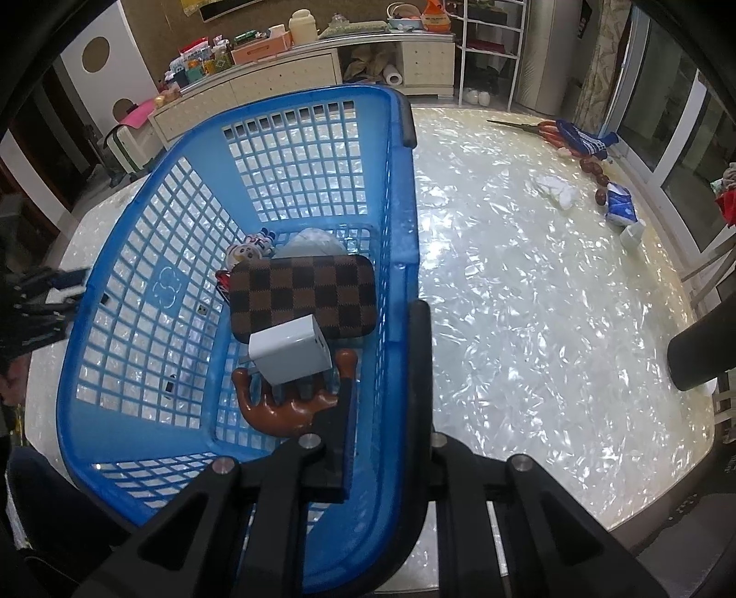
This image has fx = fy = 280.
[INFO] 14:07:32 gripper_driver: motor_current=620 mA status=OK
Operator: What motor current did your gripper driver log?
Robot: 620 mA
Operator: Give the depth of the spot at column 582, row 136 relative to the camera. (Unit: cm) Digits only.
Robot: 29.7
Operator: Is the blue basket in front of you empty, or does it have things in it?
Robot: The blue basket has several things in it.
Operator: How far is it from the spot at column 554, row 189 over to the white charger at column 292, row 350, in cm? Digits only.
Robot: 34.0
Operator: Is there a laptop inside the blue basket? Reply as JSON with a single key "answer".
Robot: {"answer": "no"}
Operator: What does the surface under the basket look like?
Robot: It is a shiny, whitish tabletop with a pearly, marbled pattern.
